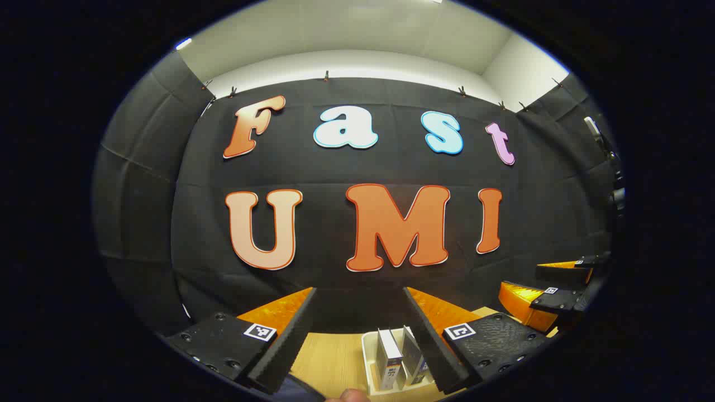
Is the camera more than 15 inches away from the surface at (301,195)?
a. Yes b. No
a
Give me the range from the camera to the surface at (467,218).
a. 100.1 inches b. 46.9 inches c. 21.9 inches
c
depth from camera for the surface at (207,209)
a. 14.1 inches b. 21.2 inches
b
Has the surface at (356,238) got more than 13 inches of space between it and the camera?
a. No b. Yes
b
